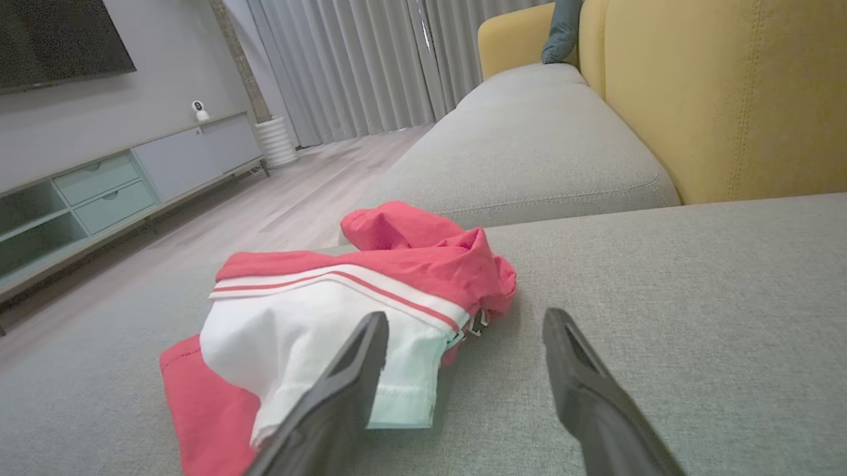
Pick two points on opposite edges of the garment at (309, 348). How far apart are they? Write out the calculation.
Actual size ≈ 23.3 cm
Opposite edges: (168, 403), (513, 270)
Size in the image = sqrt((513 - 168)^2 + (403 - 270)^2) = 370 px
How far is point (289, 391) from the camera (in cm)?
17.2
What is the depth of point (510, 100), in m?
1.196
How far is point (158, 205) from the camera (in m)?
2.124
